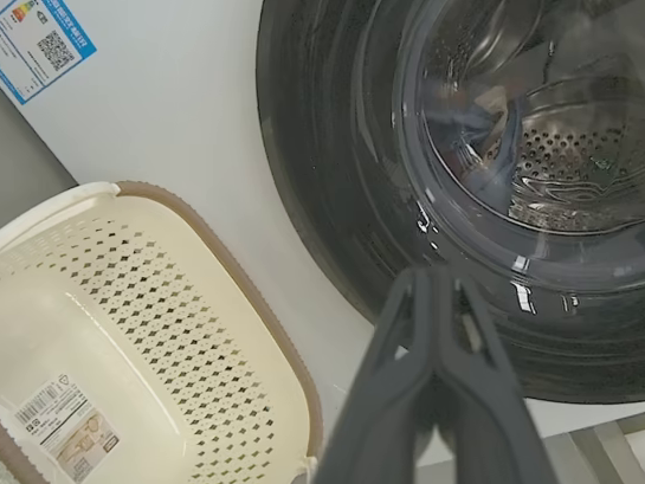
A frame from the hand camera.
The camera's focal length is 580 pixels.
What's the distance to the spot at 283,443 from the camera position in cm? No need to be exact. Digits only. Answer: 54
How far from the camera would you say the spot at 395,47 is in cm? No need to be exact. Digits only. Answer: 40
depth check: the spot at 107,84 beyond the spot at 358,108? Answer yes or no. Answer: yes
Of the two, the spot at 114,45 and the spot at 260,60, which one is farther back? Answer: spot at 114,45
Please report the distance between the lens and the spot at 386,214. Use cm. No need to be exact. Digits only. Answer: 45
